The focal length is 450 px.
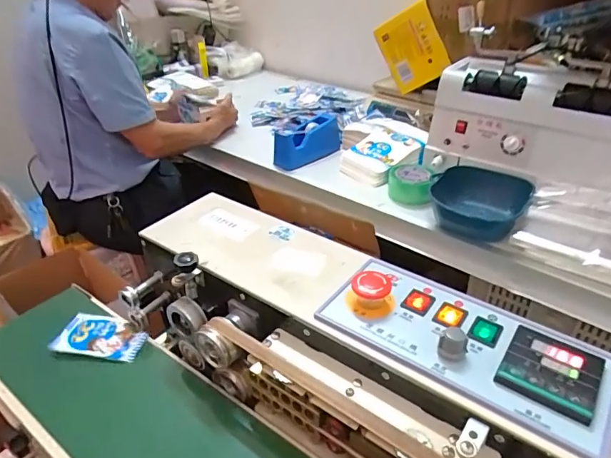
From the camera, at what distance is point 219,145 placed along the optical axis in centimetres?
134.3

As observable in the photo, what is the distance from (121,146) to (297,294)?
875 mm

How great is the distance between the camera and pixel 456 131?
3.558 ft

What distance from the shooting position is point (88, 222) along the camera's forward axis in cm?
124.3

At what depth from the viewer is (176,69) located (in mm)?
1832

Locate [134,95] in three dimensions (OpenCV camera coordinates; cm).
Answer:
(-40.2, -31.5, 105.7)

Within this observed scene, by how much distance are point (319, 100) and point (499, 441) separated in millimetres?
1372

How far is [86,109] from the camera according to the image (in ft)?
3.423

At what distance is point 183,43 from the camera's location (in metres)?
1.787

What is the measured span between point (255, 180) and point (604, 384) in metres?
0.981

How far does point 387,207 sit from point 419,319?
0.646 metres

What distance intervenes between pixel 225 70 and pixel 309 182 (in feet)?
3.575

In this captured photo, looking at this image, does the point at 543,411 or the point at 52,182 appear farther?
the point at 52,182

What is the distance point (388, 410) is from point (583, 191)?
30.16 inches

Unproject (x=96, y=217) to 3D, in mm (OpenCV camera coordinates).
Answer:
(-572, -32, 1227)

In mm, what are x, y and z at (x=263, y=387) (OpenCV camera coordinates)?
(-42, 159, 452)

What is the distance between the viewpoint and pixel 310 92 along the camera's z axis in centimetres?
163.8

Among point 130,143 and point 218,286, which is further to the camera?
point 130,143

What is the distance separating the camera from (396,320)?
436mm

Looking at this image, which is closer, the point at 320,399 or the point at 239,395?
the point at 320,399

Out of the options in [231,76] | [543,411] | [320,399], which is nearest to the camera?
[543,411]

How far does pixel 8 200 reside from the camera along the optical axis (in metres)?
1.796

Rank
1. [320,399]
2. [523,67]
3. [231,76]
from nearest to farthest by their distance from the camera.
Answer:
[320,399] < [523,67] < [231,76]
